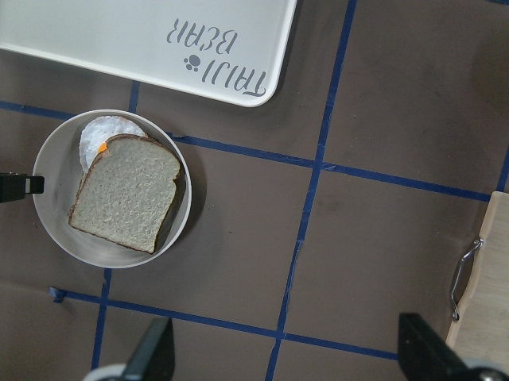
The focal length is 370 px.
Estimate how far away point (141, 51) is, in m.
0.458
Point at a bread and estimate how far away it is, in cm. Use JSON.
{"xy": [128, 190], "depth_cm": 45.7}
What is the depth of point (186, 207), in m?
0.467
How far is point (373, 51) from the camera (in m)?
0.454
